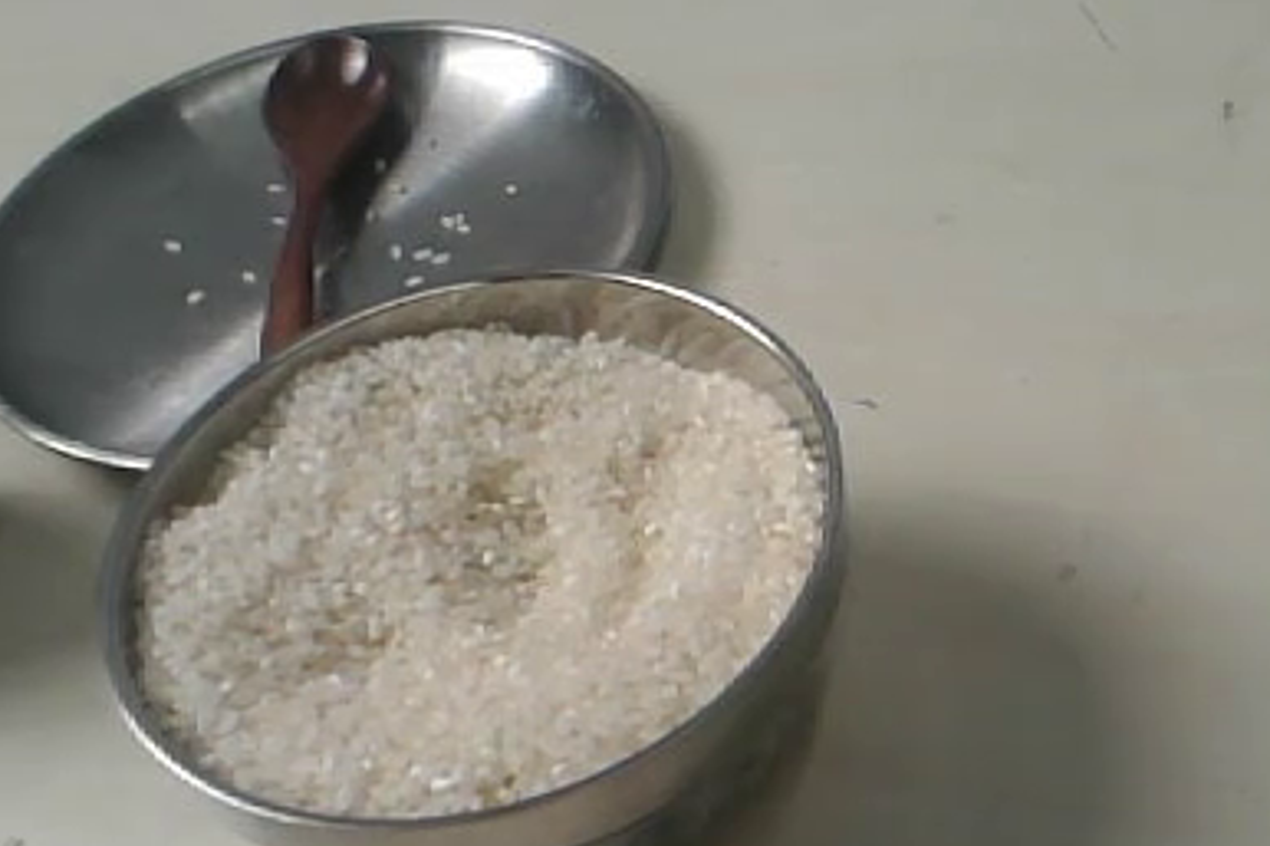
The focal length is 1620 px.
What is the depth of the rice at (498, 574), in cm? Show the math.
Real size ≈ 12.4 cm
Opposite edges: (143, 574), (804, 574)
Apparent size = 804 − 143 = 661 px
Distance from the camera = focal length × real size ÷ apparent size = 1620 × 12.4 ÷ 661 = 30.4 cm
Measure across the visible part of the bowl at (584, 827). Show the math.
Real size ≈ 13.2 cm
Opposite edges: (107, 635), (843, 553)
Apparent size = √((843 − 107)² + (635 − 553)²) = 741 px
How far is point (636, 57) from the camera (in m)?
0.513
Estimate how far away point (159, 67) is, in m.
0.563
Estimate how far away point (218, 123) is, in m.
0.503
